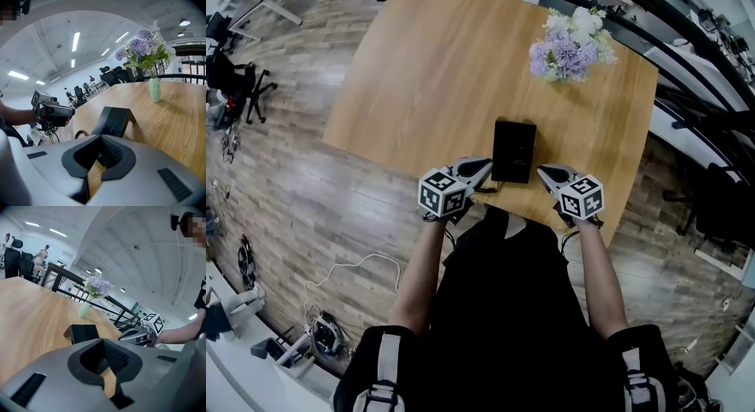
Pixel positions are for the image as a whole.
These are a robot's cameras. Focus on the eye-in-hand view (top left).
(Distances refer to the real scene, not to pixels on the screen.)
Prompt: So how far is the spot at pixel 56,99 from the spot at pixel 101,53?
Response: They're about 586.4 centimetres apart.

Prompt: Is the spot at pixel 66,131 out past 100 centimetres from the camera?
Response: yes

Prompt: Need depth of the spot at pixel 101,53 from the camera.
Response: Roughly 435.4 centimetres.

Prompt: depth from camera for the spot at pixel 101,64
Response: Its depth is about 505.7 centimetres.

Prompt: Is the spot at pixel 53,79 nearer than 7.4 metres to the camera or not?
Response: yes

